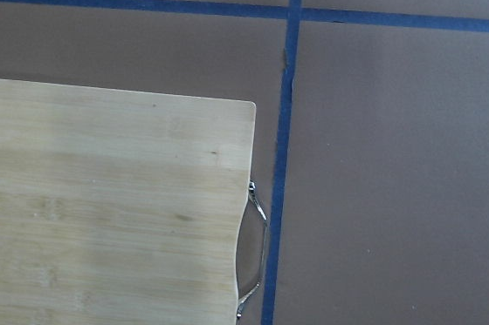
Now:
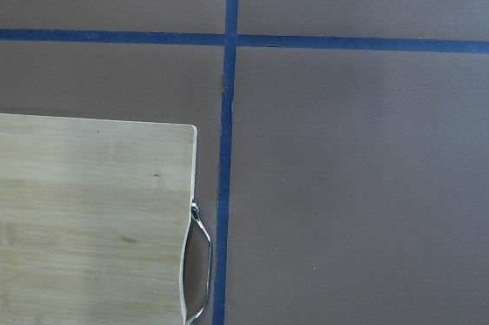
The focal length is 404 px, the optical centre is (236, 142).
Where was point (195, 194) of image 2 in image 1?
[251, 173]
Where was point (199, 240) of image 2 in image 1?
[253, 219]
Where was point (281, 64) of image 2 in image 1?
[346, 41]
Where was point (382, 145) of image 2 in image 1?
[446, 129]
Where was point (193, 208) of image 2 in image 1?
[250, 188]
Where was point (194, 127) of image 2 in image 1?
[254, 104]
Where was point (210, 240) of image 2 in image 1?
[265, 219]
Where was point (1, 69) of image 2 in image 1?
[49, 35]
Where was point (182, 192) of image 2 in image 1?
[239, 171]
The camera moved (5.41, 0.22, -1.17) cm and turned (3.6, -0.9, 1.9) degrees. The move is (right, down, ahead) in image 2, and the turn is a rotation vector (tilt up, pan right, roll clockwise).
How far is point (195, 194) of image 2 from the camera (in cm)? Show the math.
In image 1: (251, 173)
Lens distortion: small
Corrected for the turn = (251, 173) rotated by (-3.6, 0.9, -1.9) degrees = (259, 198)
Parallax in x = 259 − 195 = 64 px
Pixels from centre = 259 − 236 = 23 px
Depth = (focal length × move right − pixels from centre × move ahead) ÷ parallax = (404 × 5.41 − 23 × (-1.17)) ÷ 64 = (2185.64 − (-26.91)) ÷ 64 = 2212.55 ÷ 64 = 34.6 cm
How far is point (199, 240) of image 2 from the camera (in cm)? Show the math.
In image 1: (253, 219)
Lens distortion: small
Corrected for the turn = (253, 219) rotated by (-3.6, 0.9, -1.9) degrees = (263, 245)
Parallax in x = 263 − 199 = 64 px
Pixels from centre = 263 − 236 = 27 px
Depth = (focal length × move right − pixels from centre × move ahead) ÷ parallax = (404 × 5.41 − 27 × (-1.17)) ÷ 64 = (2185.64 − (-31.59)) ÷ 64 = 2217.23 ÷ 64 = 34.6 cm
